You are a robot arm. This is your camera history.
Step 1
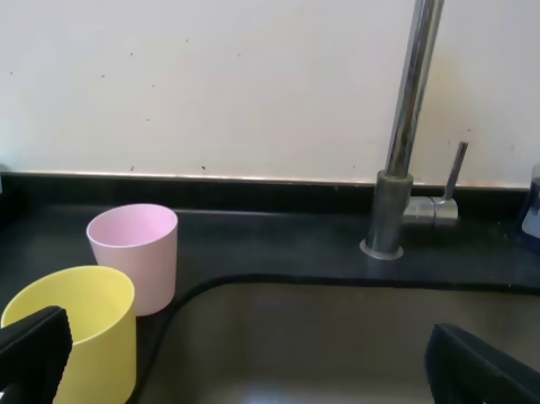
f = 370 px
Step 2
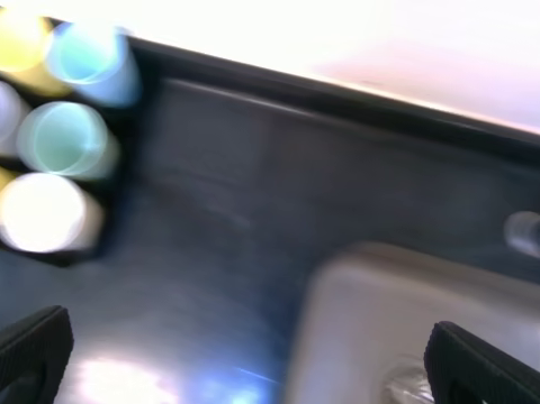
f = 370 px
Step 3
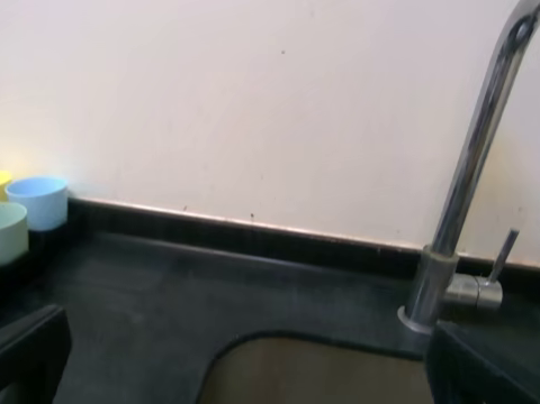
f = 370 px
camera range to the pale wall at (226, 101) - 46.7 centimeters
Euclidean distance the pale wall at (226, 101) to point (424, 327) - 35.7 centimeters
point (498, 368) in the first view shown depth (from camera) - 7.5 centimeters
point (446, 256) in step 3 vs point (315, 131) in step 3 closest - Point (446, 256) in step 3
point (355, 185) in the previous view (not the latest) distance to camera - 43.2 centimeters
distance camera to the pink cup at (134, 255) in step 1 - 28.3 centimeters
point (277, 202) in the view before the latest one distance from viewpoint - 42.6 centimeters
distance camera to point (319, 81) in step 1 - 44.7 centimeters
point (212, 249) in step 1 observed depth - 42.3 centimeters
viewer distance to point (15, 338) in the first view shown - 7.4 centimeters
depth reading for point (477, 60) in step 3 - 42.2 centimeters
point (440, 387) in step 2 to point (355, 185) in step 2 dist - 34.7 centimeters
